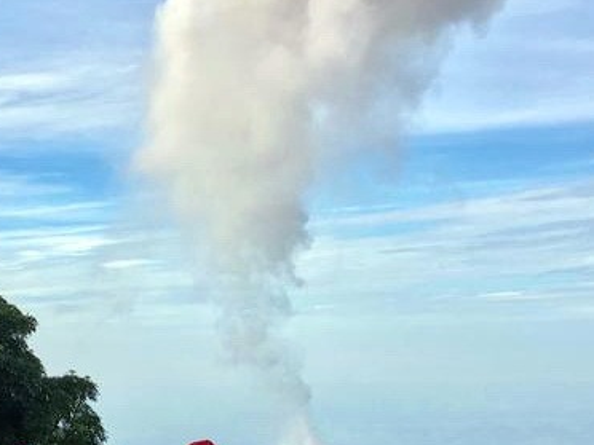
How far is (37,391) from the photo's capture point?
31.2 metres

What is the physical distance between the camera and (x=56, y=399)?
32150 millimetres

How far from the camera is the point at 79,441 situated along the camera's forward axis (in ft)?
107

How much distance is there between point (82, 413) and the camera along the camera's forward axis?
32.9 meters

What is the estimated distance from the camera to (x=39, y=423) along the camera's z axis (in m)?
30.9

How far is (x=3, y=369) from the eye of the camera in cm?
3074

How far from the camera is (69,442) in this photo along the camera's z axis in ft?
107
